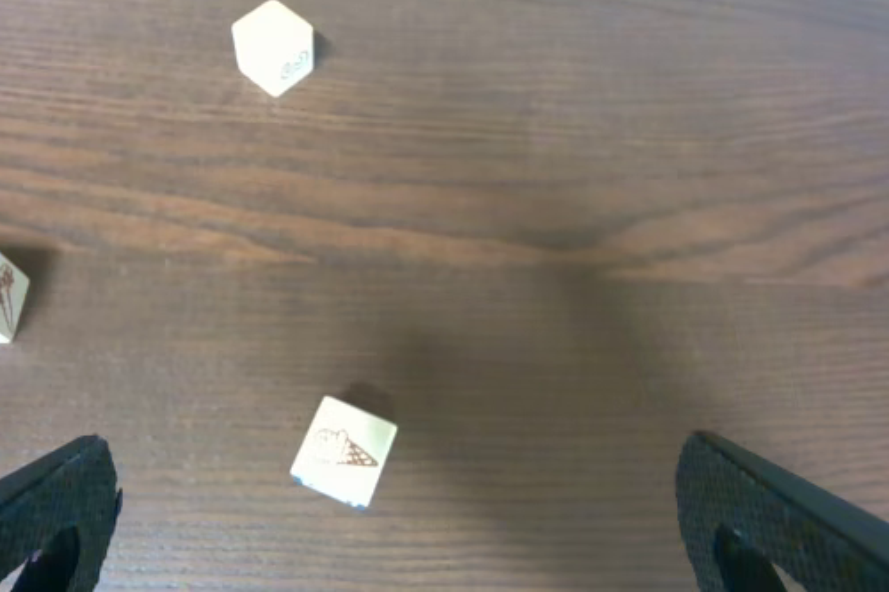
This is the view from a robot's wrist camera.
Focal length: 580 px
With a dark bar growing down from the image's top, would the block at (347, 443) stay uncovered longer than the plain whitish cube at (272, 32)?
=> yes
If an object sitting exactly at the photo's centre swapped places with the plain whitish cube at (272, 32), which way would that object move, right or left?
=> left
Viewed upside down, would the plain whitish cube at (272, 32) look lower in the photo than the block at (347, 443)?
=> yes
